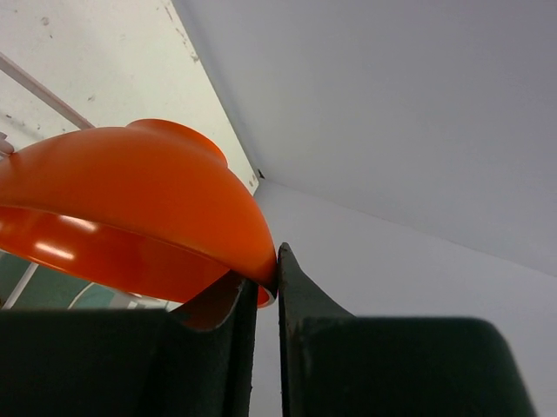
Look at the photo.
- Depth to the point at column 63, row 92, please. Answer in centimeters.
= 35.8
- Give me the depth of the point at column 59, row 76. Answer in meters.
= 0.348
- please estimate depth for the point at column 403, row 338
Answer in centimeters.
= 3.1
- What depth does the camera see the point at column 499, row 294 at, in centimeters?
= 74.1
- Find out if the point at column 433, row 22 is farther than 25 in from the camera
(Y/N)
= N.
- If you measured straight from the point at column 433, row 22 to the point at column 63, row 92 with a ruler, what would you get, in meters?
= 0.385
